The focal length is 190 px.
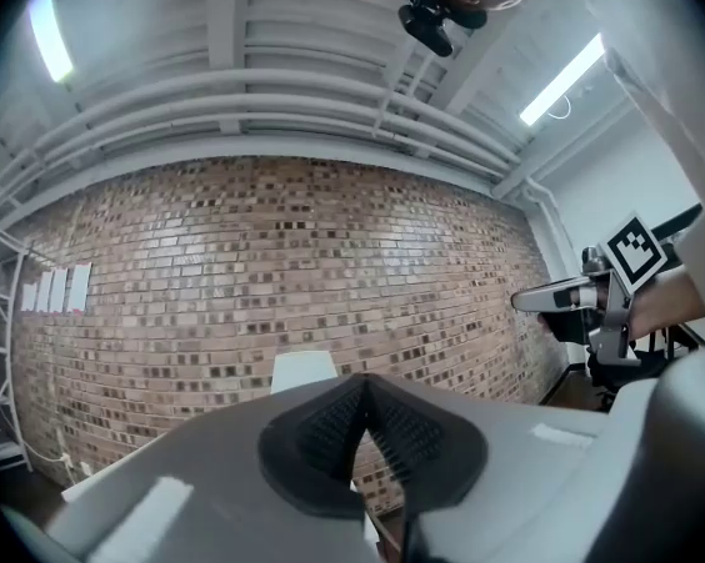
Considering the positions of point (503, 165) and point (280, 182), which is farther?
point (503, 165)

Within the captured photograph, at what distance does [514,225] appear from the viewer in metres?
1.842

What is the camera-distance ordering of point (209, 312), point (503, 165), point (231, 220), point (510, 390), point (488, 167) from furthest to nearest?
1. point (488, 167)
2. point (503, 165)
3. point (510, 390)
4. point (231, 220)
5. point (209, 312)

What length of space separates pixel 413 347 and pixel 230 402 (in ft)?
3.097

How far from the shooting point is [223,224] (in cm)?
90.5

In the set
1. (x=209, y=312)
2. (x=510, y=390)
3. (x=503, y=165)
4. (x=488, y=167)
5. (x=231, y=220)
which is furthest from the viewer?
(x=488, y=167)

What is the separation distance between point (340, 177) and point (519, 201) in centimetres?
279.3

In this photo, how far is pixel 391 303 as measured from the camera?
1.029 m

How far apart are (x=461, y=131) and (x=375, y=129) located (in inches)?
31.27

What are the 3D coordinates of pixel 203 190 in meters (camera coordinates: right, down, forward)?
(-0.916, -0.555, 0.926)

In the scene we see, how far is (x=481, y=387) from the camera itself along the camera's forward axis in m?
1.016

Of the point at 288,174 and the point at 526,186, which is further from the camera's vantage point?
the point at 526,186

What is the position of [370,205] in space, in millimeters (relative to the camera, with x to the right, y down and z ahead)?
(119, -515, 1215)

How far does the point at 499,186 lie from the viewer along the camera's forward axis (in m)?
1.790

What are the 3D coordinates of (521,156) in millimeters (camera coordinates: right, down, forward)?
(2126, -1610, 1610)

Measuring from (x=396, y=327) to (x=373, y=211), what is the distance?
75.6cm

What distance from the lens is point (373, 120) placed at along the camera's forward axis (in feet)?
3.933

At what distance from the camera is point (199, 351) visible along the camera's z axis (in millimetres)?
700

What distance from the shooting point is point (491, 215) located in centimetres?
170.3

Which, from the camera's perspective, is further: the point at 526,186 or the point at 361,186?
the point at 526,186

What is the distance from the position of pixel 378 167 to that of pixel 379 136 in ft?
1.831

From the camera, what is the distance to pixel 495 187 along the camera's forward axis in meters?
1.836

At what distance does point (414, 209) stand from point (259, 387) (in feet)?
4.830
